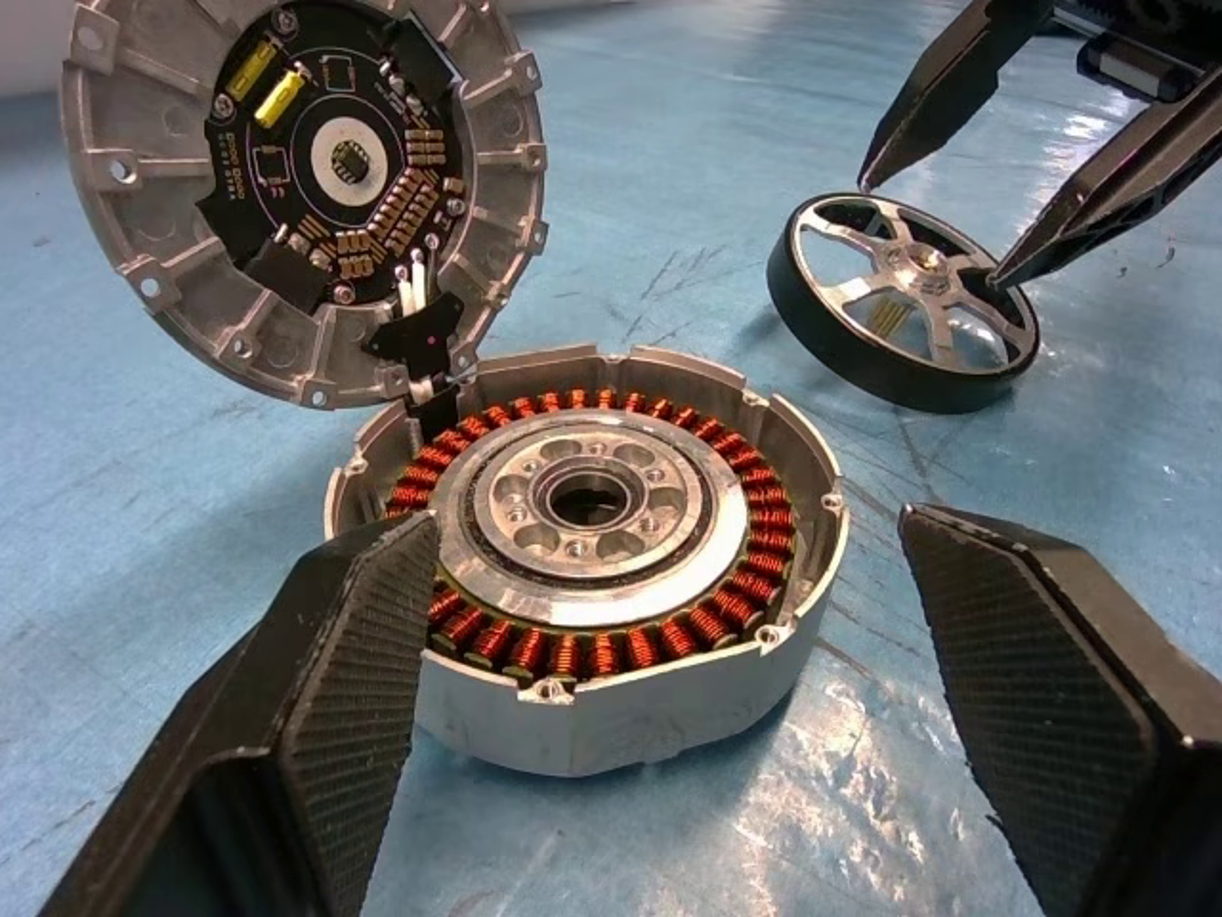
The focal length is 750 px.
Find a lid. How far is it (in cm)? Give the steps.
Location: (308, 176)
Edges: (83, 204), (541, 204)
Span in the image = 541 - 83 = 458 px
Physical span ~ 8.1 cm
Depth = focal length * physical span / span in the image = 750 * 8.1 / 458 = 13.3 cm
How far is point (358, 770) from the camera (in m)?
0.071
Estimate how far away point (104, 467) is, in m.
0.178
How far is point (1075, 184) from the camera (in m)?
0.175
